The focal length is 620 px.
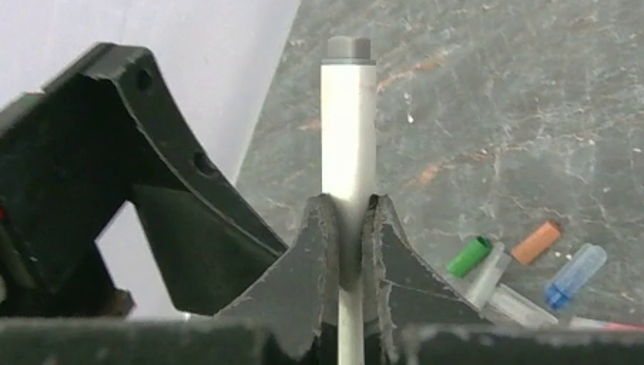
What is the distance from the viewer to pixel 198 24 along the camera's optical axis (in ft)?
2.350

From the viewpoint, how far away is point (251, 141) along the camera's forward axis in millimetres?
674

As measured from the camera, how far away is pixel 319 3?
2.193 ft

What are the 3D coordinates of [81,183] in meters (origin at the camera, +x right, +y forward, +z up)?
(-0.069, 0.183, 0.000)

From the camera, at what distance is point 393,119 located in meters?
0.514

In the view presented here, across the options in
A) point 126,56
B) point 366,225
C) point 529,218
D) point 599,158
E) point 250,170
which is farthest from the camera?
point 250,170

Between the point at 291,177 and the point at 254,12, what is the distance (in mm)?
266

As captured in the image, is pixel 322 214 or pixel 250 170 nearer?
pixel 322 214

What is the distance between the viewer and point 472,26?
1.569 ft

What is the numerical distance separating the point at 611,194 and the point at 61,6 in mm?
542

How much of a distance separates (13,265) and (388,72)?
409 mm

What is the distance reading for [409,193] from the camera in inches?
18.61

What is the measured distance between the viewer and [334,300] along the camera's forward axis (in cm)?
9.0

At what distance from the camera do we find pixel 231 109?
2.473ft

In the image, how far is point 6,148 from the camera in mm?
158

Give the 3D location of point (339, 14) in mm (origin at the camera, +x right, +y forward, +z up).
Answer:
(19, 627, 173)

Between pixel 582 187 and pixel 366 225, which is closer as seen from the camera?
pixel 366 225

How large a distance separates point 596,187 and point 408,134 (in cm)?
17.0

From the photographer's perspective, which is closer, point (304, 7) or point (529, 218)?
point (529, 218)

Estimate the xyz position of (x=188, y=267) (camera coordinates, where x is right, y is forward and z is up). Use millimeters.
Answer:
(-45, 214, -28)

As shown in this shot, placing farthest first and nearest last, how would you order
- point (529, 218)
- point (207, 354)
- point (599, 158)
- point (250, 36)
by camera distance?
point (250, 36) → point (529, 218) → point (599, 158) → point (207, 354)

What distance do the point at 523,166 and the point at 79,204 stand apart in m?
0.298

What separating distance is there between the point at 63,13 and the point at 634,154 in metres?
0.545
